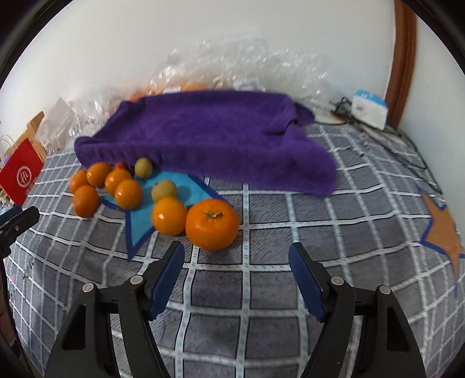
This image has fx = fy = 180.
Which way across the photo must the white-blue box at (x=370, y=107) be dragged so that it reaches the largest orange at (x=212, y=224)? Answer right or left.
Left

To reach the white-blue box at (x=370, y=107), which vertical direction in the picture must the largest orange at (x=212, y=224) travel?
Up

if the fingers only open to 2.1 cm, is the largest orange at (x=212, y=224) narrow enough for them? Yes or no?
No

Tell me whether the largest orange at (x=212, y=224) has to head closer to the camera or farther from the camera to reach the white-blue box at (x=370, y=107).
Farther

